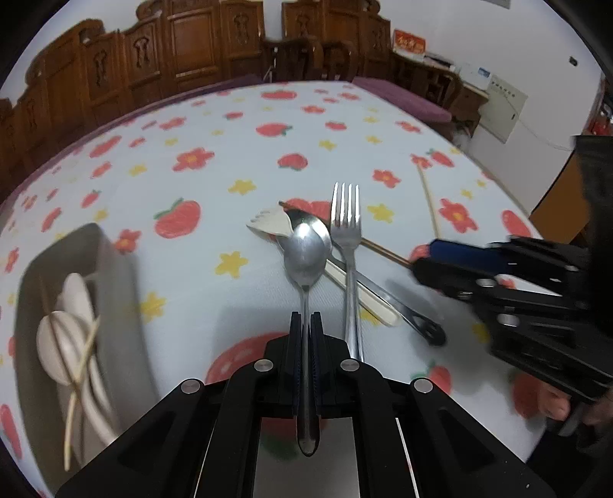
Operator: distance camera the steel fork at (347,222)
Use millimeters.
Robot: about 193 millimeters
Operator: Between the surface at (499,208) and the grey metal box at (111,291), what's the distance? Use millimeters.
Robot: about 458 millimeters
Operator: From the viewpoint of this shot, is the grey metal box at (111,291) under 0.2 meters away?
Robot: yes
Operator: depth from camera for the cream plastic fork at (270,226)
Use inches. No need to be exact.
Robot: about 7 inches
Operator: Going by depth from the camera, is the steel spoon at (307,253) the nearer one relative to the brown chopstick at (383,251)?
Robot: yes
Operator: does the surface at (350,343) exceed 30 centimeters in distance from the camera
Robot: no
